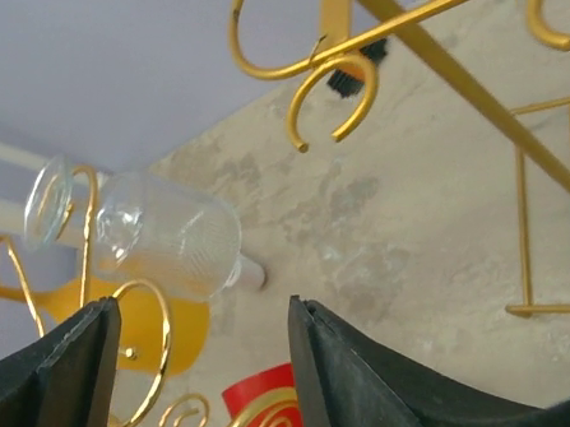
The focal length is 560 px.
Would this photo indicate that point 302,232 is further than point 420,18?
Yes

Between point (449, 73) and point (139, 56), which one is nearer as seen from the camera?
point (449, 73)

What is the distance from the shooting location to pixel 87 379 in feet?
0.337

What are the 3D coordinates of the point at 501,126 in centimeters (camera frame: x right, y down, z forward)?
(10.9, -4.5, 29.9)

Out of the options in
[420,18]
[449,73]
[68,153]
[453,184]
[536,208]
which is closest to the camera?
[420,18]

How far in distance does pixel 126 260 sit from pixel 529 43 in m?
0.396

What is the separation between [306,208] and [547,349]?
0.271 meters

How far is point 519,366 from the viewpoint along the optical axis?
441 millimetres

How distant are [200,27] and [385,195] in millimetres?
272

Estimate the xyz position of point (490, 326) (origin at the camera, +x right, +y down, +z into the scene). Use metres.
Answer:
(0.159, 0.089, 0.462)

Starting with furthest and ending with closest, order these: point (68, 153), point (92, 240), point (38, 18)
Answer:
point (68, 153) → point (38, 18) → point (92, 240)

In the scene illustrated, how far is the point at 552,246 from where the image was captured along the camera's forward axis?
448 millimetres

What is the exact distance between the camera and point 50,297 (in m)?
0.370

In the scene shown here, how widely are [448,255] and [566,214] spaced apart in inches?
3.78

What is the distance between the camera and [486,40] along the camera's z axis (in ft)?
1.723

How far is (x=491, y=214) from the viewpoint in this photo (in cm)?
48.4

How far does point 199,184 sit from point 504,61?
40.8 centimetres

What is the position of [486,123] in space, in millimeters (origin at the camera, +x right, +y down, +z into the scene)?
(173, -80, 507)

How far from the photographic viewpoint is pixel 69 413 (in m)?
0.090

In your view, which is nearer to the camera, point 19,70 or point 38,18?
point 38,18

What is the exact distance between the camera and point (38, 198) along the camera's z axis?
288mm

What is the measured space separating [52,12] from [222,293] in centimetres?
37.4

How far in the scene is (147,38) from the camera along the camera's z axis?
61.0cm
